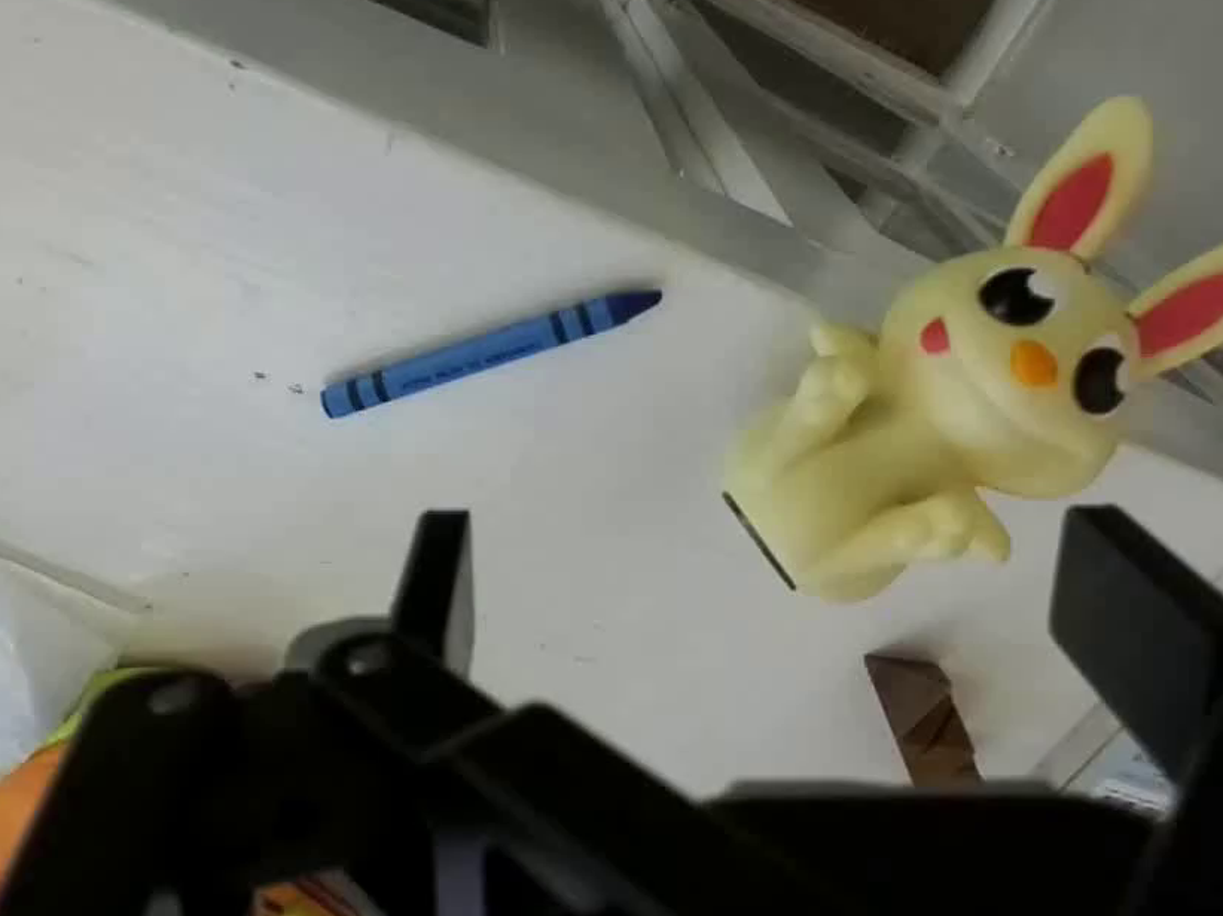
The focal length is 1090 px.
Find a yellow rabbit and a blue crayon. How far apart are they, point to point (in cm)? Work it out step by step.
Yellow rabbit: at (951, 372), depth ≈ 23.8 cm
Blue crayon: at (490, 353), depth ≈ 26.4 cm
Offset across the image ≈ 10.2 cm
Depth offset = 26.4 - 23.8 = 2.6 cm
Distance = √(offset across the image² + depth offset²) = √(10.2² + 2.6²) = 10.5 cm
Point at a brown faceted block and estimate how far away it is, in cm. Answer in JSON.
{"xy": [923, 720], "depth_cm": 33.3}
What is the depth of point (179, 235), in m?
0.247
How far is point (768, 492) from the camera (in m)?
0.253
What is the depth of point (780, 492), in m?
0.251
